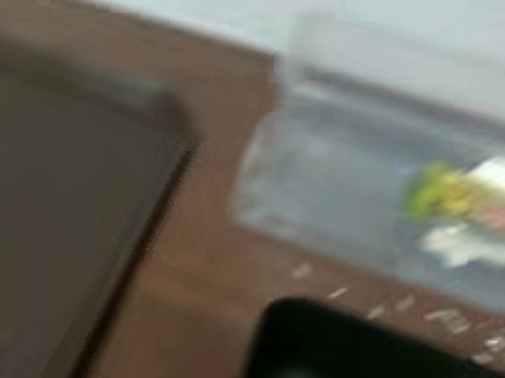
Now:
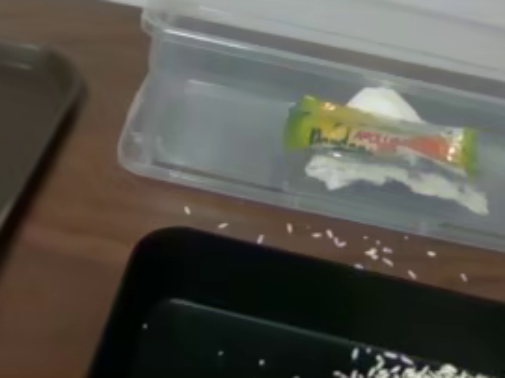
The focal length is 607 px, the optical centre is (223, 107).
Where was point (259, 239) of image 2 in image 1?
[374, 313]
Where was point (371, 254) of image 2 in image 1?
[492, 344]
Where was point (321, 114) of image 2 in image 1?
[444, 183]
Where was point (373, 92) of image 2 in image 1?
[502, 162]
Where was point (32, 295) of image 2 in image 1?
[145, 348]
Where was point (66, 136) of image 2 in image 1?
[180, 179]
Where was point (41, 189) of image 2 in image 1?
[156, 233]
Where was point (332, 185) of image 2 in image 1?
[451, 262]
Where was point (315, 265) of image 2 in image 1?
[445, 360]
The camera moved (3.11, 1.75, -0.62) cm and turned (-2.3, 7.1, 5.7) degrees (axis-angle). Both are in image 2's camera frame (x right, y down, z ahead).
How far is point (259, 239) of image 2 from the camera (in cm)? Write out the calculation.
Match in image 1: (374, 313)
Lens distortion: small
Corrected for the turn = (374, 313) rotated by (2.3, -7.1, -5.7) degrees = (313, 270)
Disparity in x = 313 - 259 = 54 px
Pixels from centre = 313 - 223 = 90 px
Depth = (focal length * move right - pixels from centre * move ahead) / disparity = (607 * 3.11 - 90 * (-0.62)) / 54 = (1887.77 - (-55.8)) / 54 = 1943.57 / 54 = 36.0 cm
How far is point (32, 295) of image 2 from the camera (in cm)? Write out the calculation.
Match in image 1: (145, 348)
Lens distortion: small
Corrected for the turn = (145, 348) rotated by (2.3, -7.1, -5.7) degrees = (92, 335)
Disparity in x = 92 - 32 = 60 px
Pixels from centre = 92 - 223 = -131 px
Depth = (focal length * move right - pixels from centre * move ahead) / disparity = (607 * 3.11 - (-131) * (-0.62)) / 60 = (1887.77 - 81.22) / 60 = 1806.55 / 60 = 30.1 cm
